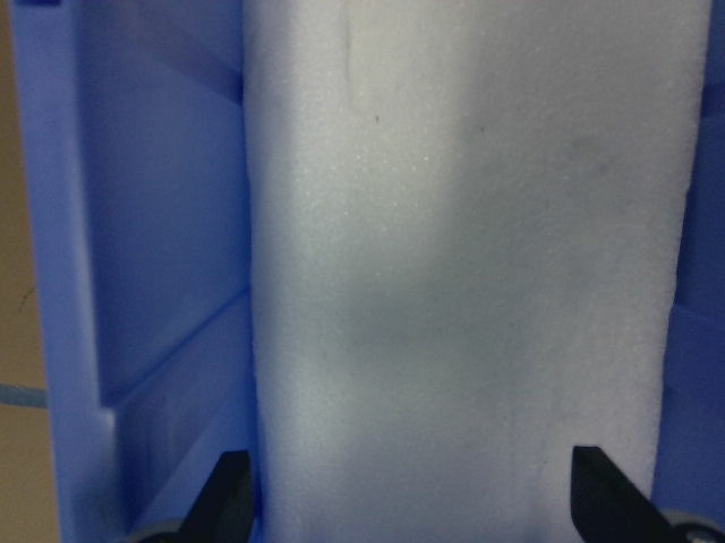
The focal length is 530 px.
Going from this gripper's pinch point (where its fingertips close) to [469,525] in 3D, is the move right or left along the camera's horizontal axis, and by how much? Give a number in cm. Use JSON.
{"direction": "right", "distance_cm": 3.2}

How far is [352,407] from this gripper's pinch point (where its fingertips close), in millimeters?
59

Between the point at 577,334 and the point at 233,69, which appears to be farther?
the point at 577,334

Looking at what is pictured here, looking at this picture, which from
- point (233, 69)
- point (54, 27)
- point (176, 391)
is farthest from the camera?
point (233, 69)

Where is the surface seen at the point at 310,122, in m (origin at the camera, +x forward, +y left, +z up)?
(0.203, 0.021, 0.058)

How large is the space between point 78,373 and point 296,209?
4.44 inches

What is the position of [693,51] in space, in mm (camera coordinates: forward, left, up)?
(198, -124, 84)

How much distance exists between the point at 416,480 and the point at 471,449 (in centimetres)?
2.7

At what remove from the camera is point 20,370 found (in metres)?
0.247

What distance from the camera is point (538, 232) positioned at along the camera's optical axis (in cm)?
20.8

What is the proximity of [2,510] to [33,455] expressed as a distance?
1.38 inches

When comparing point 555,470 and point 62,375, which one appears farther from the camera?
point 555,470

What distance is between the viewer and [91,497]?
4.46 inches

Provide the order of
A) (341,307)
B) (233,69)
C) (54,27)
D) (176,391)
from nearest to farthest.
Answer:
(54,27) < (176,391) < (233,69) < (341,307)

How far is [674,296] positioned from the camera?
211mm

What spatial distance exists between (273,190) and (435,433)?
0.392ft

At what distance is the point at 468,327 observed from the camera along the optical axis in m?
0.213

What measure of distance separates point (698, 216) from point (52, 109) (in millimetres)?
210

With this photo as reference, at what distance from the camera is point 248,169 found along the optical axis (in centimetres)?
20.5

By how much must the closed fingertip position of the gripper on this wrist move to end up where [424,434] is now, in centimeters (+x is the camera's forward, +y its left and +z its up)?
(5.8, -1.2, -1.0)

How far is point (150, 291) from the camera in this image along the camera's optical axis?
0.131 meters

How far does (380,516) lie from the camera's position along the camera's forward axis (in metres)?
0.223

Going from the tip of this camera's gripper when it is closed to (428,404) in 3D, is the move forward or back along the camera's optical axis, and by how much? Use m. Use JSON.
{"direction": "forward", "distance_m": 0.057}

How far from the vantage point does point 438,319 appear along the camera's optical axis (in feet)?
0.696

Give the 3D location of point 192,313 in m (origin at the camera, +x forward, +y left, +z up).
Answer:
(0.156, 0.051, -0.012)

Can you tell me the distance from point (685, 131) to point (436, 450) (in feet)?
0.526
